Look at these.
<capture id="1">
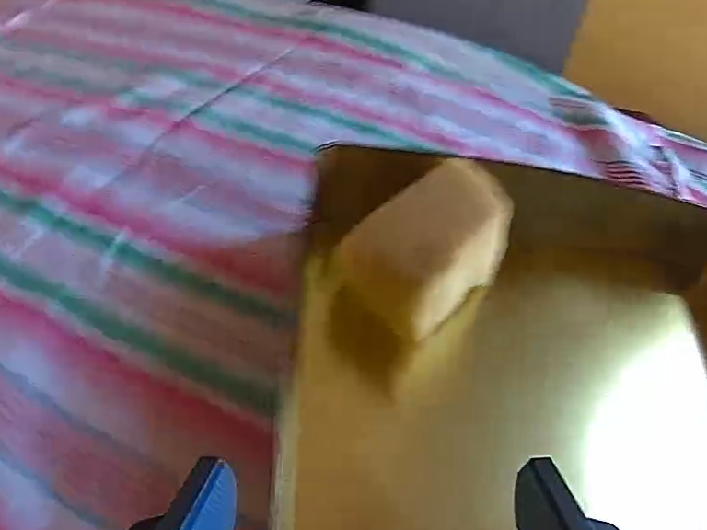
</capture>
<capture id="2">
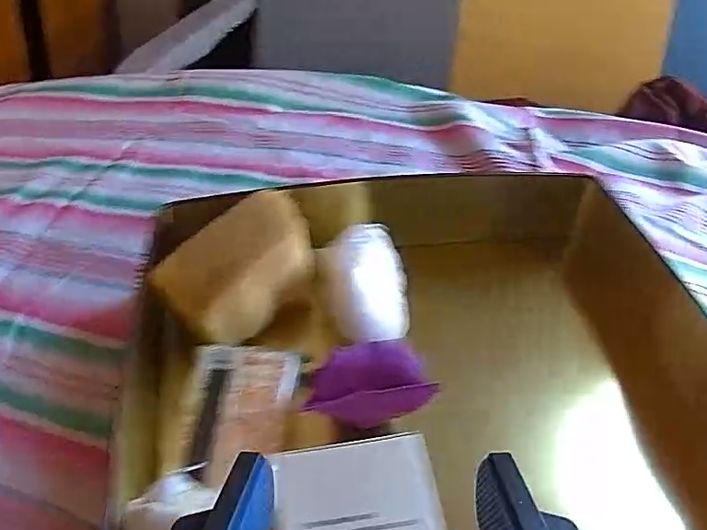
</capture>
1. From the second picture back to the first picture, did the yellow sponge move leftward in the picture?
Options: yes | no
no
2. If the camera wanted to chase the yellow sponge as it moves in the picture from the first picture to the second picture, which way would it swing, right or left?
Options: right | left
left
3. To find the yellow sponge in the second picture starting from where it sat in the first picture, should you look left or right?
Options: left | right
left
